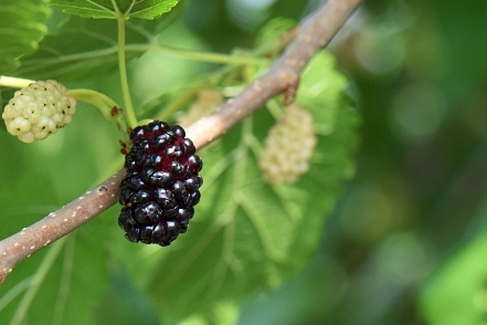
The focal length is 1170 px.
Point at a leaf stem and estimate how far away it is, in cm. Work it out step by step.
Pixel: (208, 55)
Edge pixels: (146, 48), (266, 63)
Size in the image = sqrt((266 - 146)**2 + (63 - 48)**2) = 121 px
Physical size ~ 2.5 cm
Distance from the camera = focal length * physical size / size in the image = 1170 * 2.5 / 121 = 24.2 cm
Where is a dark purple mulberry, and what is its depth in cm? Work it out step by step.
Pixel: (159, 184)
Edge pixels: (151, 243), (166, 123)
Size in the image = sqrt((166 - 151)**2 + (243 - 123)**2) = 121 px
Physical size ~ 2.1 cm
Distance from the camera = focal length * physical size / size in the image = 1170 * 2.1 / 121 = 20.3 cm
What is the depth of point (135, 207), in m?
0.20
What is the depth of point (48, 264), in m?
0.26
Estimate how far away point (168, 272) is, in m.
0.28
